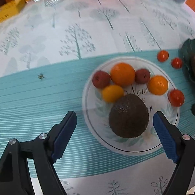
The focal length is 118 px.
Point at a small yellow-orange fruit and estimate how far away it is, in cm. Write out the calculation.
Location: (112, 93)
Edges: (103, 99), (120, 87)
Span in the image = √((120 − 103)² + (99 − 87)²) = 21 px
Physical span ≈ 3.6 cm
Distance = focal length × physical span ÷ span in the image = 118 × 3.6 ÷ 21 = 20.2 cm
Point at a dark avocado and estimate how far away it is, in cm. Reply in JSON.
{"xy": [129, 116], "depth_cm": 15.2}
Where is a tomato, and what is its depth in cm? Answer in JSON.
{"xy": [176, 98], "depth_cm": 20.8}
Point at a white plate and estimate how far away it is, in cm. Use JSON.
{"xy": [97, 120], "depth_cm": 19.4}
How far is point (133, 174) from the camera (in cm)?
15.8
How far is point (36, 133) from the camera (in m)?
0.164
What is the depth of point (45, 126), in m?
0.174
